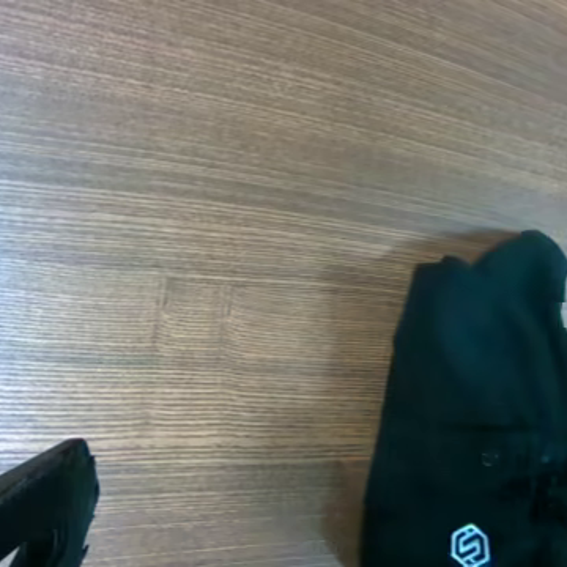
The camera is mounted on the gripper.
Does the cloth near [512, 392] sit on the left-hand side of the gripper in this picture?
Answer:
No.
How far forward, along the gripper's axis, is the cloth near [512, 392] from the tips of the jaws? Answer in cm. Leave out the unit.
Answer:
17.1
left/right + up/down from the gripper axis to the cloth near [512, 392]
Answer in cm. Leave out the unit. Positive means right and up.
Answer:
(9.7, -11.7)
